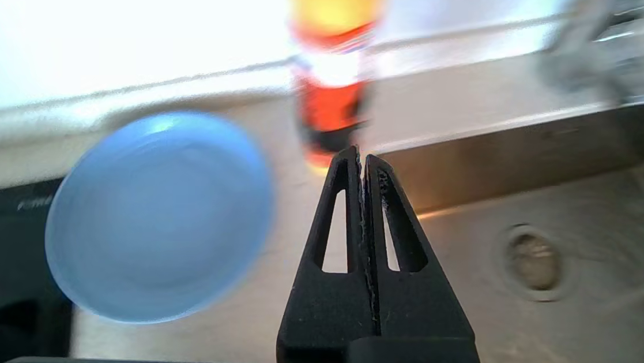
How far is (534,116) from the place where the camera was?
1.398ft

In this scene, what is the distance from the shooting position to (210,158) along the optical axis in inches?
15.46

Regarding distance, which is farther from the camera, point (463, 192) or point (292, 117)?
point (463, 192)

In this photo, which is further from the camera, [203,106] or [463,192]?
[463,192]

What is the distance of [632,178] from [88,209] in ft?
2.53

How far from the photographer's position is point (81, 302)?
307 millimetres

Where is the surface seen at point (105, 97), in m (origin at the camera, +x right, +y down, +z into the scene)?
(-0.224, -0.087, 0.388)

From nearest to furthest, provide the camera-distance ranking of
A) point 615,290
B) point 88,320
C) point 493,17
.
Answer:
point 88,320
point 493,17
point 615,290

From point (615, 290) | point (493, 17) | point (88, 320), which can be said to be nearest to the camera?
point (88, 320)

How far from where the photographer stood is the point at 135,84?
1.262 ft

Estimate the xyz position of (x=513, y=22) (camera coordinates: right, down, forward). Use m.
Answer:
(0.219, -0.182, 0.428)

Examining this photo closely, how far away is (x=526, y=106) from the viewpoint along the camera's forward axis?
43.1cm

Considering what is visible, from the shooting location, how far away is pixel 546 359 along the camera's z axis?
0.51 meters

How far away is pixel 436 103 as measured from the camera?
0.43 meters

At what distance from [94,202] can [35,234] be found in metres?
0.07

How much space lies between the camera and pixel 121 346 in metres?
0.32

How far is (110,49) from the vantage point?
0.34 metres

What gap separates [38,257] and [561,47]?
23.20 inches

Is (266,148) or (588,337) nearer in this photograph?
(266,148)

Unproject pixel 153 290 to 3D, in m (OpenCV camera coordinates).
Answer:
(-0.148, 0.095, 0.333)

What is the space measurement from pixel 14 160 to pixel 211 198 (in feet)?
0.73

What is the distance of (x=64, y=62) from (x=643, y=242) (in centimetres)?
77.8

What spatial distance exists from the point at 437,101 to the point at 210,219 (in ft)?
0.93
